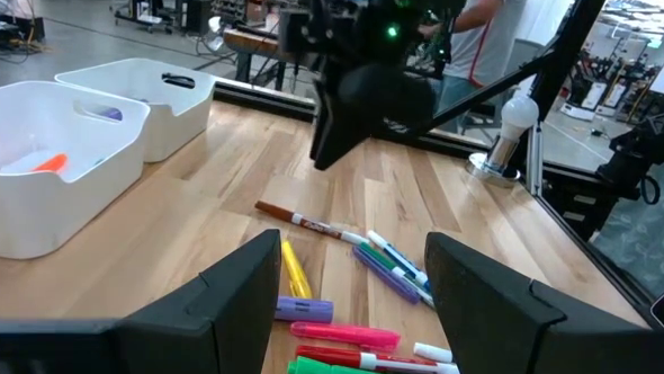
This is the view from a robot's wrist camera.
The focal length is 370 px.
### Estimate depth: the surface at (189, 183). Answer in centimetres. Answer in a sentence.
The surface at (189, 183) appears at a camera distance of 44 centimetres.

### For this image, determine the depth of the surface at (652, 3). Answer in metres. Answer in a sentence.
The estimated depth of the surface at (652, 3) from the camera is 3.61 metres.

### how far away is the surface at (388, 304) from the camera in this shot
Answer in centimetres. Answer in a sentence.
The surface at (388, 304) is at a depth of 33 centimetres.

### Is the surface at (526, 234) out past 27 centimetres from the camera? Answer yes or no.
yes

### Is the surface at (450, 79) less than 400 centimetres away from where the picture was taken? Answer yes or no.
yes

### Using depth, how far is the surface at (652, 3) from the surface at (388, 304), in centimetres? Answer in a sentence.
distance from the surface at (652, 3) to the surface at (388, 304) is roughly 491 centimetres

